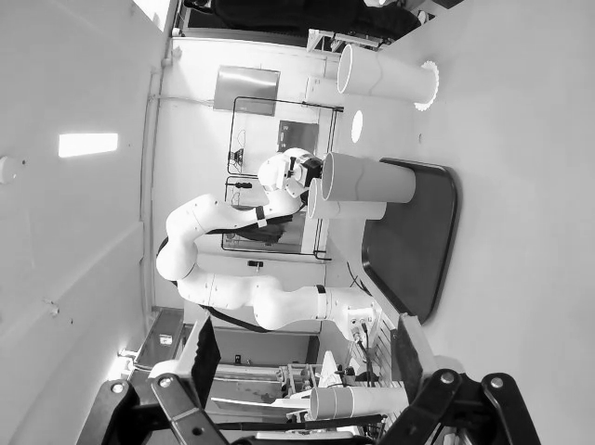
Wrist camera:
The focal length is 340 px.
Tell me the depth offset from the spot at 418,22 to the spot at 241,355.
about 313 cm
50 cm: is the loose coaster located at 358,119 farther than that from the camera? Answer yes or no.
yes
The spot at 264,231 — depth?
about 428 cm
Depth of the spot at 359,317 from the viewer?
about 104 cm
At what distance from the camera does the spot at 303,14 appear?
about 194 cm
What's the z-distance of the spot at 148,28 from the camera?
about 307 cm
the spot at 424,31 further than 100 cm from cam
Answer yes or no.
no
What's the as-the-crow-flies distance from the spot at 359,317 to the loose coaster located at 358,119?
about 61 cm
